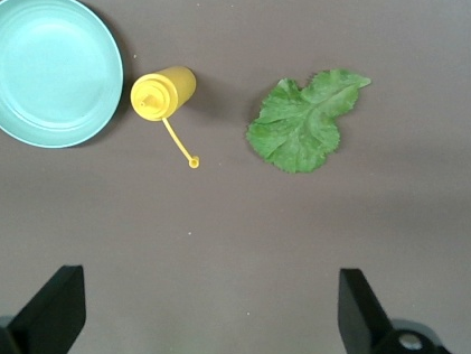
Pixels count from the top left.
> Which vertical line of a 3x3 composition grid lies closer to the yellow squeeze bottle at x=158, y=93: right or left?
left
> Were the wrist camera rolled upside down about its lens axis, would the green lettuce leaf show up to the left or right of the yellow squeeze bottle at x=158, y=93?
left
